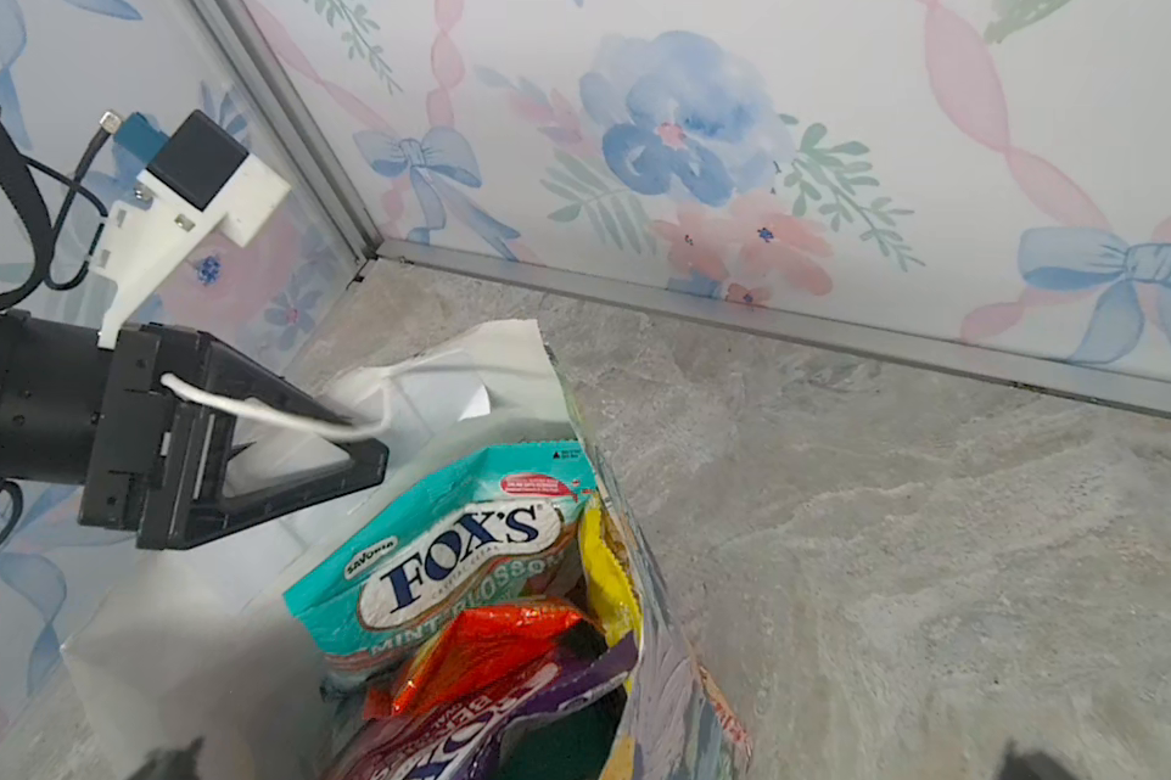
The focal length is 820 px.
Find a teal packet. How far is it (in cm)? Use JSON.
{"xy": [472, 540], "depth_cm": 37.1}
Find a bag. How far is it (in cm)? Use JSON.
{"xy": [196, 662], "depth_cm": 34.7}
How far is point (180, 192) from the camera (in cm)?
32.0
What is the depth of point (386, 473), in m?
0.334
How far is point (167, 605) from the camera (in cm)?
33.8
